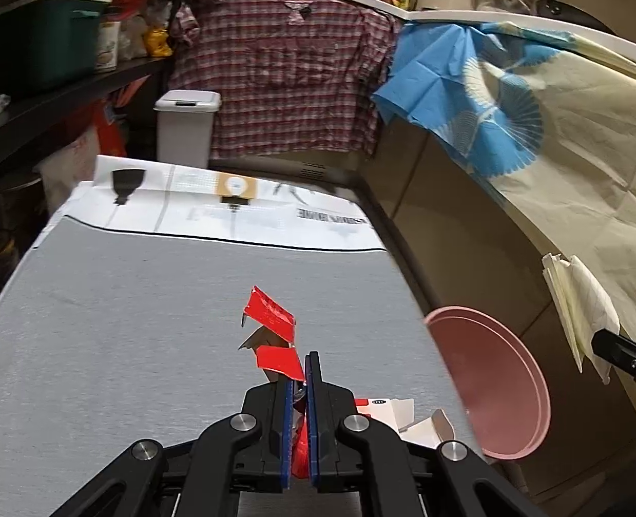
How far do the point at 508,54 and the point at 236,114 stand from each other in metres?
0.904

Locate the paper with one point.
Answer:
(578, 311)

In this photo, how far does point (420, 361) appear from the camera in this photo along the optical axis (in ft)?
0.949

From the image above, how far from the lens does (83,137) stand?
48.1cm

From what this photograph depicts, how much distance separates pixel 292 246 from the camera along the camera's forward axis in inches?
15.62

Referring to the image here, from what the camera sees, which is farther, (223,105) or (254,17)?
(223,105)

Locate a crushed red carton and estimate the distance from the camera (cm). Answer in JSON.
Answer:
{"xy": [272, 314], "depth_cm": 13.3}

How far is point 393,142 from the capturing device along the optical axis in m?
1.047

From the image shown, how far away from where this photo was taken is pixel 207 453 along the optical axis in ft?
0.200

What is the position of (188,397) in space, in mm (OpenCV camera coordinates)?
(-98, 104, 209)

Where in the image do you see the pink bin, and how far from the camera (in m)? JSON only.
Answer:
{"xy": [490, 378], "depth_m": 0.462}

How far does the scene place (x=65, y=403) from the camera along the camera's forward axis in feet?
0.531

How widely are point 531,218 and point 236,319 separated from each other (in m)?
0.475

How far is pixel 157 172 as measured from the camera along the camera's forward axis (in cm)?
39.6

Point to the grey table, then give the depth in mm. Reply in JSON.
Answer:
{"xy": [120, 337], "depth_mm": 226}

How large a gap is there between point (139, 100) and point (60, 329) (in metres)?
0.967

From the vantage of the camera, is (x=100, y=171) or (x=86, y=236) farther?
(x=100, y=171)

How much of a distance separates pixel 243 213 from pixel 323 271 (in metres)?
0.140

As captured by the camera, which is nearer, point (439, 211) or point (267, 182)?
point (267, 182)

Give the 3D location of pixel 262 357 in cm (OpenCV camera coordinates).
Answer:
(-2.0, 3.5, 10.7)

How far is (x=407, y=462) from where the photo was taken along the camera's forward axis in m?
0.060
